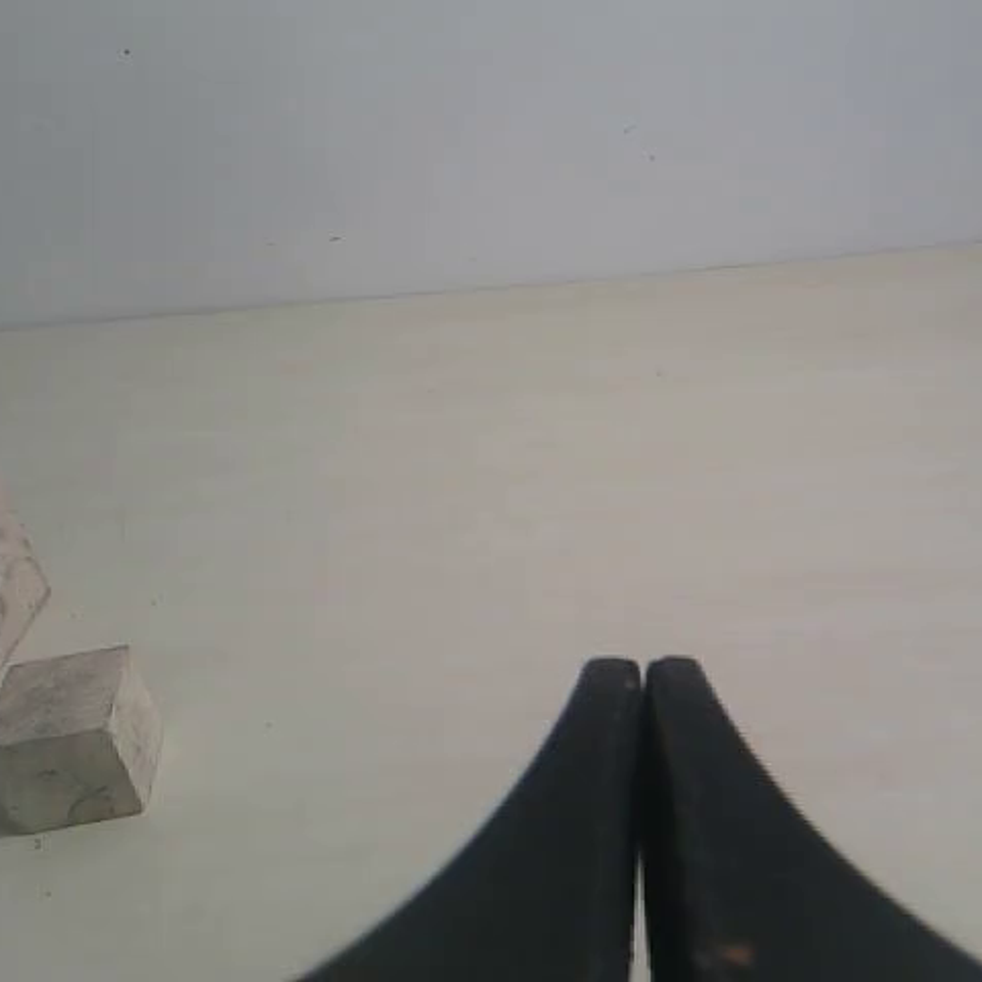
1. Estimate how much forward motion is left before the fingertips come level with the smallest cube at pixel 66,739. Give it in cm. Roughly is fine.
Approx. 16 cm.
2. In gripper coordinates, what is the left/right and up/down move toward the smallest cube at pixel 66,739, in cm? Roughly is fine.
Left by 17 cm, down by 11 cm.
